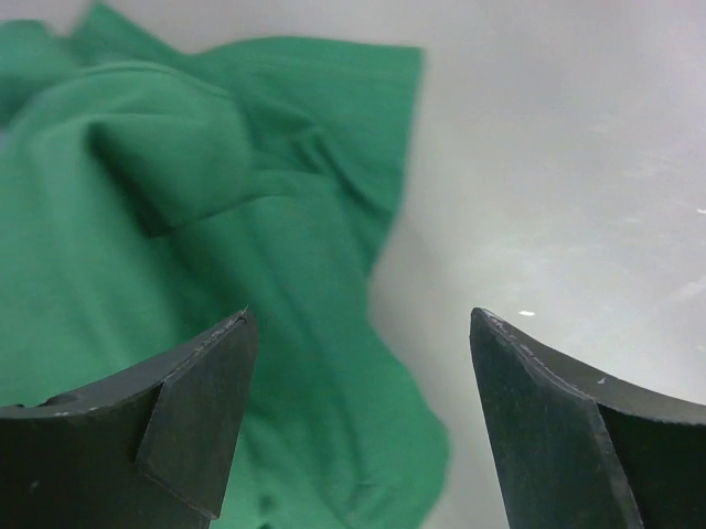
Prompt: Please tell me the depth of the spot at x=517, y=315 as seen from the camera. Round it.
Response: 12 inches.

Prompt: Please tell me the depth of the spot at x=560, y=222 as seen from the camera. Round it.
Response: 11 inches.

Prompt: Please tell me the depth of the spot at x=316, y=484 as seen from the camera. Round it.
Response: 9 inches.

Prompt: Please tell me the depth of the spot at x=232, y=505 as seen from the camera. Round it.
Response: 8 inches.

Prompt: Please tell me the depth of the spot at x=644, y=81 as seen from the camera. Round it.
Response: 11 inches.

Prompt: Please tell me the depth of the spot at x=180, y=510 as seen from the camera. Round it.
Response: 4 inches.

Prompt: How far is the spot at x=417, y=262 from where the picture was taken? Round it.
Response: 12 inches.

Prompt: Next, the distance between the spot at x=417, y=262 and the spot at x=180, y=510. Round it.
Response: 9 inches.

